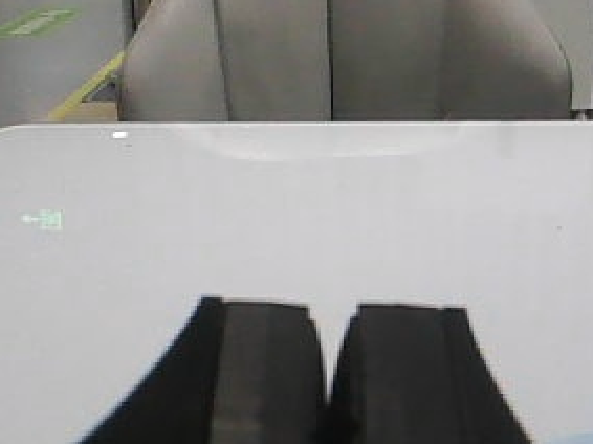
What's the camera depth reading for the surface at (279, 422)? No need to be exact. Depth: 9 cm.
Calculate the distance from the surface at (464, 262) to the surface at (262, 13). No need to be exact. I'd say 63 cm.
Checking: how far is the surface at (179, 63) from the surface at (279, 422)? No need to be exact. The distance is about 106 cm.
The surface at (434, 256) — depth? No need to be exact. Looks like 66 cm.
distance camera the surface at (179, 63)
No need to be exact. 113 cm or so.
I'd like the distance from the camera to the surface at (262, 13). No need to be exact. 120 cm from the camera.
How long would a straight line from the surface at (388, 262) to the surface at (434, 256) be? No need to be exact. They're about 3 cm apart.
